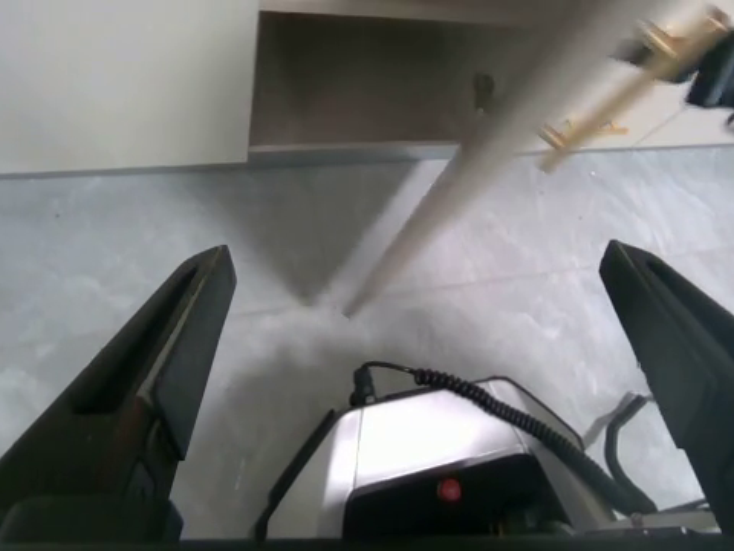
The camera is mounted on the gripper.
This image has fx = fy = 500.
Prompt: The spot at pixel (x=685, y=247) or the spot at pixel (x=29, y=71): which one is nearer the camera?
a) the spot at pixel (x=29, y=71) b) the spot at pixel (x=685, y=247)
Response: a

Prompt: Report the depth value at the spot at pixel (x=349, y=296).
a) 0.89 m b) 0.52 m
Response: a

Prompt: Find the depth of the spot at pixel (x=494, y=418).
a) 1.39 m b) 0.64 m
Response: b

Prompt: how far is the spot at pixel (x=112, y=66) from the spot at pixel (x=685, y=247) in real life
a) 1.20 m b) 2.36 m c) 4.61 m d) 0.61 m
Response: a

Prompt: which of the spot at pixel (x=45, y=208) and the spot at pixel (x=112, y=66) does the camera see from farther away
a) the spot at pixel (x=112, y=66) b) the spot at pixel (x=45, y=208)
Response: b

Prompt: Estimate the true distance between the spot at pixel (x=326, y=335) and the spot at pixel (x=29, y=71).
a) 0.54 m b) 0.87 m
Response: a

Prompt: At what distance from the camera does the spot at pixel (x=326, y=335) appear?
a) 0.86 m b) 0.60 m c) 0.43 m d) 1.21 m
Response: a

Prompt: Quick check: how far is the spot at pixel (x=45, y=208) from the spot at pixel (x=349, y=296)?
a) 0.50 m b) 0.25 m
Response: a

